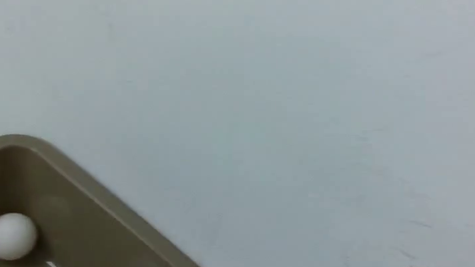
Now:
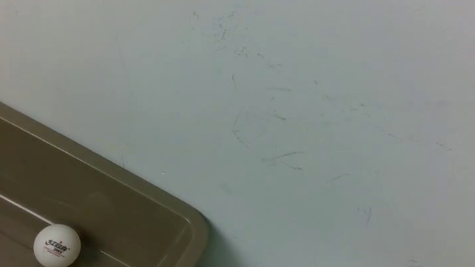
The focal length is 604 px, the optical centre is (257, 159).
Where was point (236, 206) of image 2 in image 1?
out of view
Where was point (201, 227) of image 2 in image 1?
out of view
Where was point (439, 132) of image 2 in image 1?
out of view
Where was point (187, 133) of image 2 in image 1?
[285, 248]
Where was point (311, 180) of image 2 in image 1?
out of view
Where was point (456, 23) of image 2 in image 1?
out of view
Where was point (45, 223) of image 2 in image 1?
out of view
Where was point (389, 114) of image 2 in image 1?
out of view
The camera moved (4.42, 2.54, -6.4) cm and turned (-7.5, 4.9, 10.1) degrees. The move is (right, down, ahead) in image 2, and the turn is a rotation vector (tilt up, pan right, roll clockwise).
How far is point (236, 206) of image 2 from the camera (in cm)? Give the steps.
Match in image 1: out of view, so can't triangulate
Depth ≈ 50.1 cm
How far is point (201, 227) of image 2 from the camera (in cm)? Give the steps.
Match in image 1: out of view, so can't triangulate
Depth ≈ 51.7 cm
